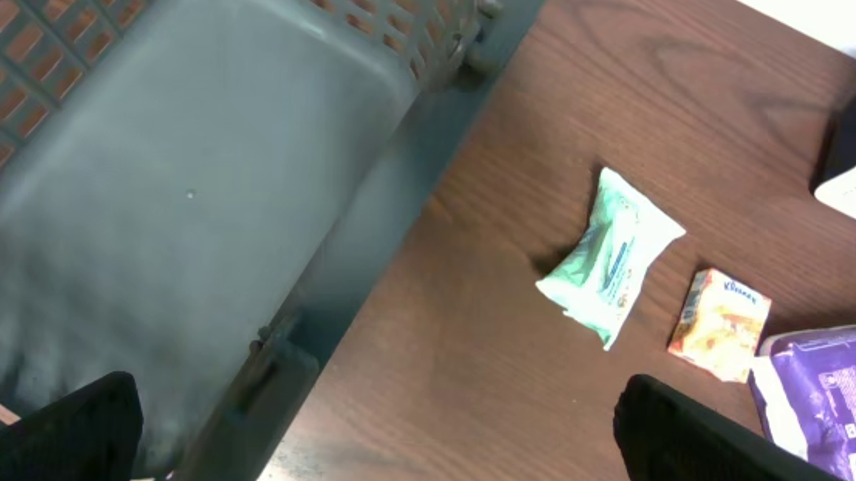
Query: After a 39 cm push forward along its pointing axis, is the end effector still shy of the purple pack?
Result: Nope
Query: Is the separation between the basket located at (98,252) and the tool tip below 50 cm?
Result: Yep
Query: Side offset from my fingertips to the purple pack?
Result: Right: 32 cm
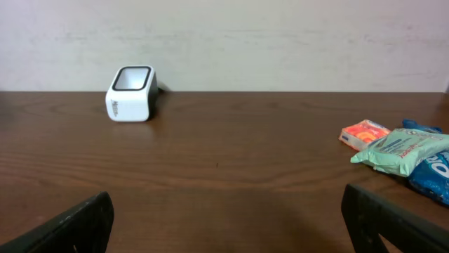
Query: After a 14 cm push forward along its pointing axis, is the end effector still shy of the blue packet located at (429,176)?
Result: Yep
Query: Side offset from my fingertips to the blue packet located at (429,176)?
Result: Right: 28 cm
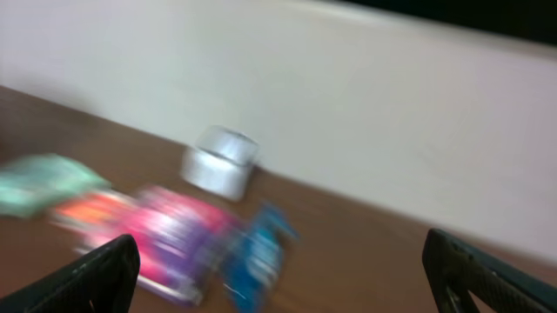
Query: After a 52 cm push forward along its pointing axis, is the end effector still shy of the blue packet located at (254,262)?
Result: Nope
Query: Side offset from my fingertips to the blue packet located at (254,262)?
Result: Left: 3 cm
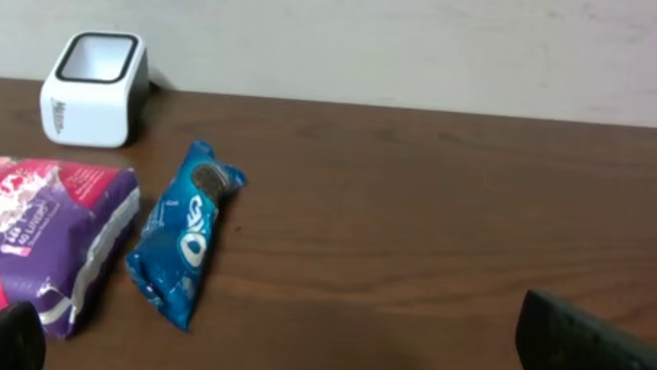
Query: After a 9 cm push forward along its pointing axis, is the end effector still shy of the blue packet?
Result: Yep
Query: Side offset from my fingertips to the blue packet?
Result: Left: 7 cm
